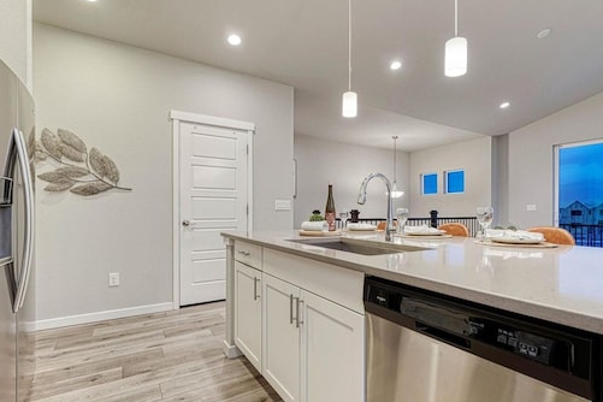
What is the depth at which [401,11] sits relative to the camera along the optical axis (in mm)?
2937

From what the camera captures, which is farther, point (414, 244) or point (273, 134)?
point (273, 134)

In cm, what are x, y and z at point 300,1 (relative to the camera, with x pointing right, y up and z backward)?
(1, 177, -282)

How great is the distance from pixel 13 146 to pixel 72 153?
176 cm

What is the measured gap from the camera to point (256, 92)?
4029 mm

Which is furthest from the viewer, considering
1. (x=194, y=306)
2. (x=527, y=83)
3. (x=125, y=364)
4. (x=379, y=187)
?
(x=379, y=187)

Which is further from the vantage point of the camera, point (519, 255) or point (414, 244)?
point (414, 244)

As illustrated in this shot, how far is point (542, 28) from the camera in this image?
3263 mm

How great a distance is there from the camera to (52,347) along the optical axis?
2.60 meters

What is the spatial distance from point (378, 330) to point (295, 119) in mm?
5439

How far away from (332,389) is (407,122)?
5753 millimetres

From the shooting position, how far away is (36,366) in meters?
2.29

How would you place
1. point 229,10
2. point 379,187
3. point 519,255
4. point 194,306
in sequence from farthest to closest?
point 379,187 > point 194,306 > point 229,10 > point 519,255

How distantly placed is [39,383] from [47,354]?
464mm

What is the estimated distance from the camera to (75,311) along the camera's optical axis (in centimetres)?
311

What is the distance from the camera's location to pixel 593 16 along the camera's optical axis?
3150 mm

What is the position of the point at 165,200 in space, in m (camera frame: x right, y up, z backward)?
(-1.45, 0.00, -3.52)

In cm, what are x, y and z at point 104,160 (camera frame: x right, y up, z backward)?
(-191, 39, -325)

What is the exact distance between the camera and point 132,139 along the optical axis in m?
3.40

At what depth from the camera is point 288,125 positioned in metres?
4.23

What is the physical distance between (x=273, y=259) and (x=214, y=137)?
247cm

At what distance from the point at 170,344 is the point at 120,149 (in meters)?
1.99

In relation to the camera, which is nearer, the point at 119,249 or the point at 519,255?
the point at 519,255
